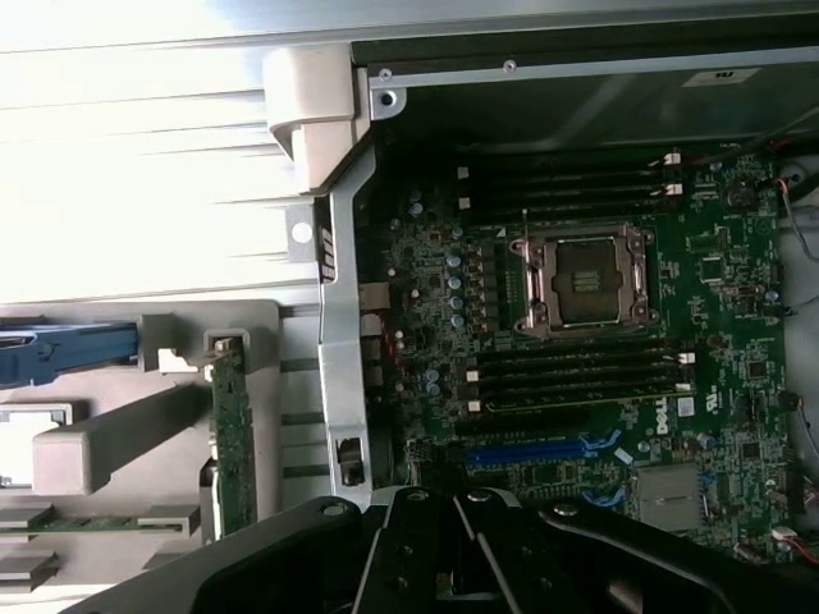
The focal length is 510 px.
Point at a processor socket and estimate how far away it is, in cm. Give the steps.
Pixel: (584, 274)
Edges: (526, 285), (645, 278)
Size in the image = sqrt((645 - 526)**2 + (285 - 278)**2) = 119 px
Real size ~ 8.4 cm
Depth = focal length * real size / size in the image = 510 * 8.4 / 119 = 36.0 cm
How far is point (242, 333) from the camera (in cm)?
32.6
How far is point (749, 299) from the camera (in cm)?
35.3
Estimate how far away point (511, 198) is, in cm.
34.5
